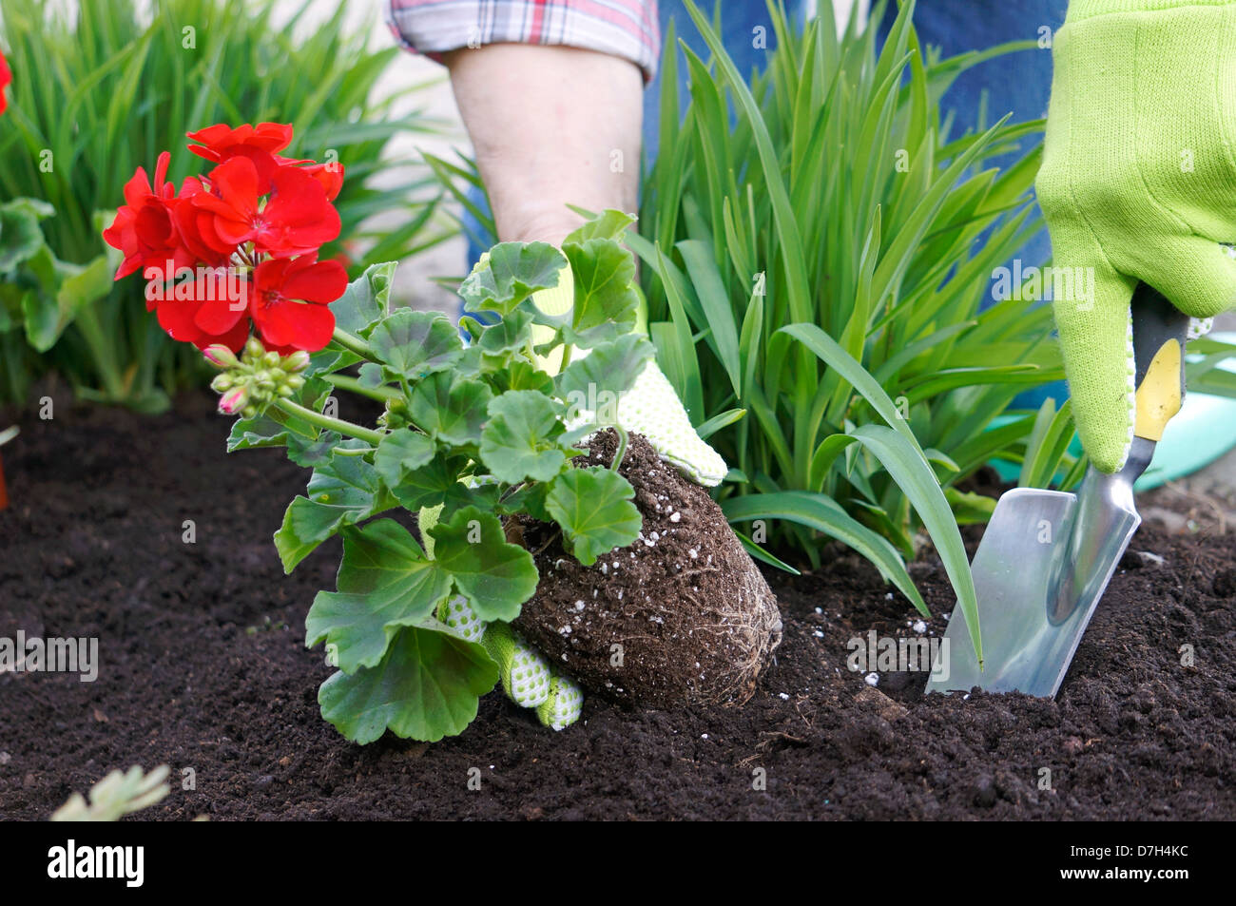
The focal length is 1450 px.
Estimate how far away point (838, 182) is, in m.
0.738
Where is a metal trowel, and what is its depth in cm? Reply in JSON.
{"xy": [1063, 540], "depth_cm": 67.8}
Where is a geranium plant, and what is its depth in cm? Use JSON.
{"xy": [425, 425], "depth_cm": 56.8}
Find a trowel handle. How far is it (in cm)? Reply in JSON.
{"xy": [1157, 361], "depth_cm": 64.3}
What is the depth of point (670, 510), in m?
0.637
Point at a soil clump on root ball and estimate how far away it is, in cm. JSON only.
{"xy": [655, 596], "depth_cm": 62.6}
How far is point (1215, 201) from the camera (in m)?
0.611
